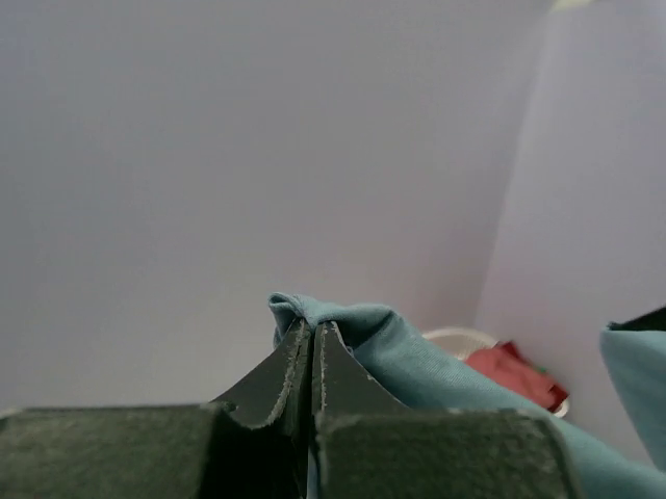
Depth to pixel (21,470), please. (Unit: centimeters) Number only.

3.0

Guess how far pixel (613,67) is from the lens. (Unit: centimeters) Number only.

79.8

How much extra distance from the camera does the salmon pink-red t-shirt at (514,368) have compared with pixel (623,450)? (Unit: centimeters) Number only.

15.3

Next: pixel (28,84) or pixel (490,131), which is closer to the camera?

pixel (28,84)

